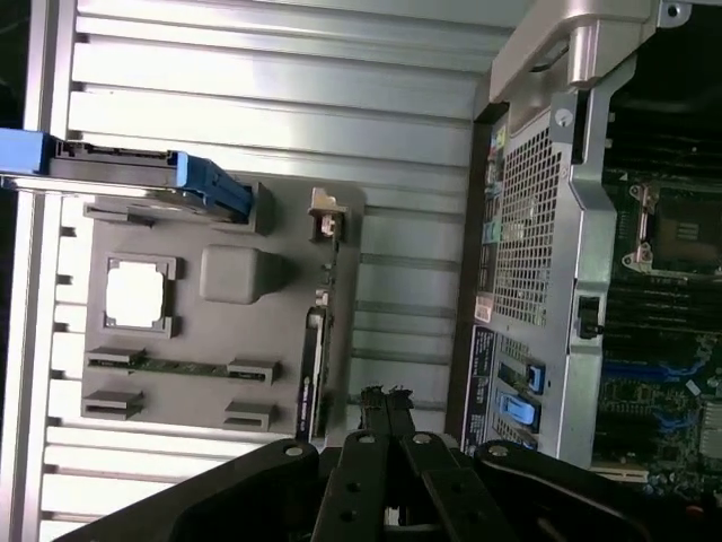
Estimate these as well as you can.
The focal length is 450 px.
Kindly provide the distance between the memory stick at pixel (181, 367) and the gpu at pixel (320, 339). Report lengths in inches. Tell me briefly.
The distance is about 5.4 inches.

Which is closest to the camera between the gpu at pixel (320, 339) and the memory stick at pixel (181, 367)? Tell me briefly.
The gpu.

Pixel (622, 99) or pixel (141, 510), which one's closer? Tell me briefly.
Going with pixel (141, 510).

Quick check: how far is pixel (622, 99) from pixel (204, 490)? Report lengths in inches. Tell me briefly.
That's roughly 15.3 inches.

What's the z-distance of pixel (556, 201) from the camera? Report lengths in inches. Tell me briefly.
It's about 8.9 inches away.

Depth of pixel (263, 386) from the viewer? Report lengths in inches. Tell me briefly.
14.3 inches.

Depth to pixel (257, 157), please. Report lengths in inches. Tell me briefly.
It's about 14.4 inches away.

